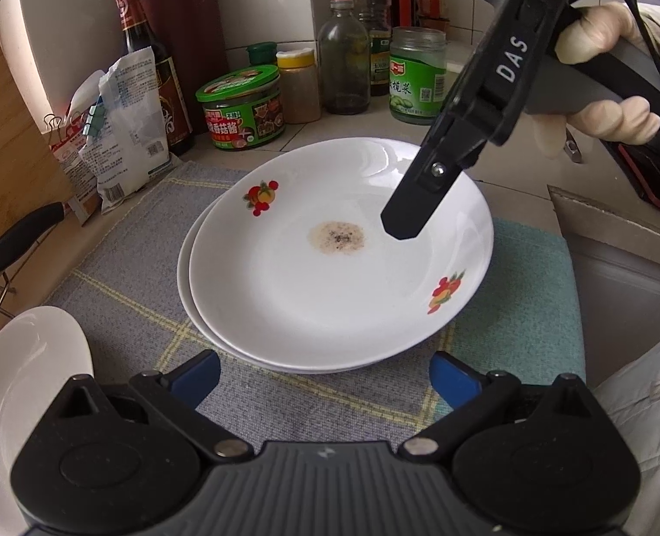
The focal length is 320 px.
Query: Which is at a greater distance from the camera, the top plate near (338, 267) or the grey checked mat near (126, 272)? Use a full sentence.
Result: From the camera's viewpoint, the farther of the top plate near (338, 267) and the grey checked mat near (126, 272) is the grey checked mat.
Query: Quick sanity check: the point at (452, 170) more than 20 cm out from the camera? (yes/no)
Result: no
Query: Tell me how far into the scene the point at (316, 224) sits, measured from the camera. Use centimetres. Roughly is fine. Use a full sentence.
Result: The z-distance from the camera to the point at (316, 224) is 21 cm.
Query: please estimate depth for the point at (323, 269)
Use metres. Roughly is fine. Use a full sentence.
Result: From the lens, the point at (323, 269) is about 0.19 m away.
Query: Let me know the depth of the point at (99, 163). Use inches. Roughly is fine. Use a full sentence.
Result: Looking through the camera, the point at (99, 163) is about 10 in away.
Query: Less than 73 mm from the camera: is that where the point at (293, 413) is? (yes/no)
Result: no
